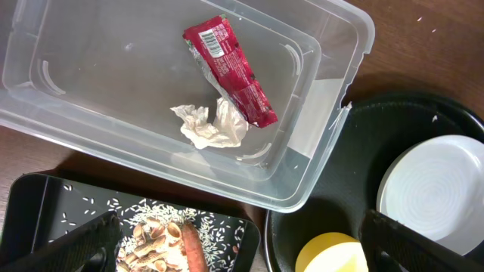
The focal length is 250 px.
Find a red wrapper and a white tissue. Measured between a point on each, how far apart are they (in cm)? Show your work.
Red wrapper: pixel (229, 72), depth ≈ 26.7 cm
White tissue: pixel (208, 136), depth ≈ 27.1 cm
Offset across the image ≈ 7.4 cm
Depth offset = 27.1 - 26.7 = 0.4 cm
Total distance = √(offset across the image² + depth offset²) = √(7.4² + 0.4²) = 7.4 cm
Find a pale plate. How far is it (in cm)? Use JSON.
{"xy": [431, 192], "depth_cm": 35.3}
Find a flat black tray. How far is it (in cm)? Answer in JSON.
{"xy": [31, 197], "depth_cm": 27.6}
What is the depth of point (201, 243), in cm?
32.1
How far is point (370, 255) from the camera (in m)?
0.089
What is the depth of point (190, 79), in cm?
29.2
